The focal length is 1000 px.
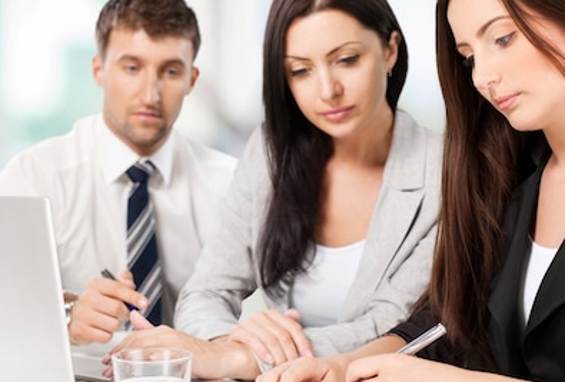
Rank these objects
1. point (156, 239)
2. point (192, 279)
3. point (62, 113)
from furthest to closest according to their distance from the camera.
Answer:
point (62, 113), point (156, 239), point (192, 279)

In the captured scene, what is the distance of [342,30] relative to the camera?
2.02 m

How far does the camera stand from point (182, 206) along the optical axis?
8.58 feet

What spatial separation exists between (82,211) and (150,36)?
0.47 m

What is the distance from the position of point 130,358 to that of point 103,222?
4.24 feet

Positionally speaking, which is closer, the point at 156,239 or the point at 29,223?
the point at 29,223

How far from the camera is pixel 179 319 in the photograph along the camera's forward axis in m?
2.00

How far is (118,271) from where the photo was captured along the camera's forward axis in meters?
2.53

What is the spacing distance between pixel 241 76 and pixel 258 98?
15 cm

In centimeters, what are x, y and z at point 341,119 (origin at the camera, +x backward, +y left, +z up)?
(-202, -12, 15)

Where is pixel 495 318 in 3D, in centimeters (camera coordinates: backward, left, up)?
(-158, -34, -20)

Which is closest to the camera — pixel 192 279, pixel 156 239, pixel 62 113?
pixel 192 279

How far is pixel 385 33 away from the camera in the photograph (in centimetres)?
211

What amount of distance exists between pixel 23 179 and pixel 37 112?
175cm

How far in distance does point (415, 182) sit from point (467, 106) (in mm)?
376

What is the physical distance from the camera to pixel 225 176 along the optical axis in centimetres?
275

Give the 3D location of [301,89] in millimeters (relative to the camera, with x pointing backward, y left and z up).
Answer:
(-2051, -38, 209)

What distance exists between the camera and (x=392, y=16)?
84.0 inches

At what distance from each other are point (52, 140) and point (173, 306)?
0.53 meters

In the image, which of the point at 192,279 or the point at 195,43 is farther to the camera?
the point at 195,43

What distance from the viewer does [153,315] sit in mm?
2440

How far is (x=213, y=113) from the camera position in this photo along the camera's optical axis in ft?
14.7

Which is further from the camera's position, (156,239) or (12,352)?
(156,239)
